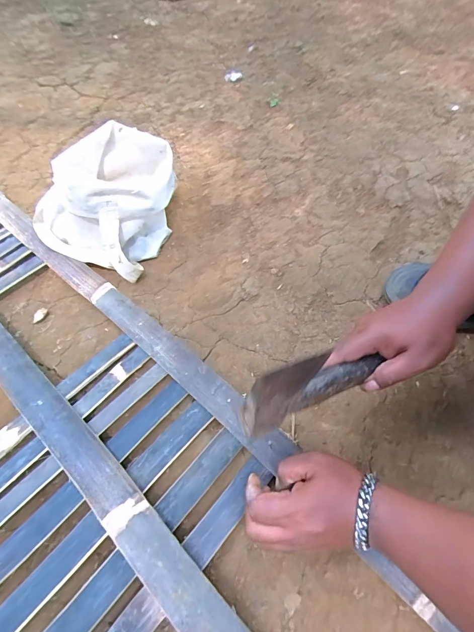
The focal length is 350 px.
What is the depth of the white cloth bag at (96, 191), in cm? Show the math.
Edges: (136, 128), (82, 262)
True size: about 24.7 cm
Size in the image = sqrt((136 - 82)^2 + (262 - 128)^2) = 144 px
Depth = focal length * true size / size in the image = 350 * 24.7 / 144 = 60.0 cm
